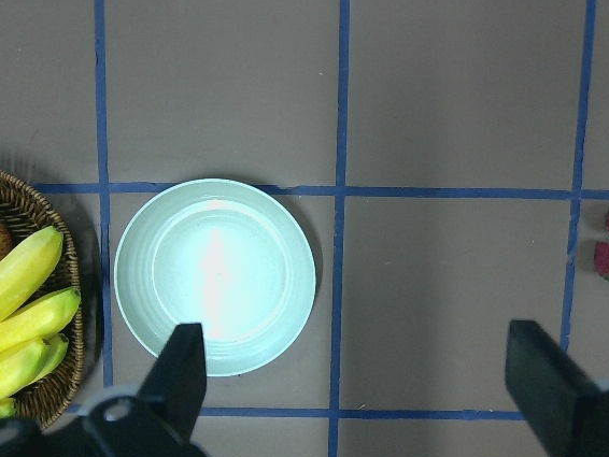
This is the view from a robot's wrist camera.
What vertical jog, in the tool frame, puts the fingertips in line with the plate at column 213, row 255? Shift 3.1 inches down.
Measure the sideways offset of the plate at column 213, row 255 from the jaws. Approximately 5.0 inches left.
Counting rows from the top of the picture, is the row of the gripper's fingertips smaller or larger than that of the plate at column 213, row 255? The row number is larger for the gripper's fingertips.
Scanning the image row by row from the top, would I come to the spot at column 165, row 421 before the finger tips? No.
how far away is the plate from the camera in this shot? Roughly 20.1 inches from the viewpoint.
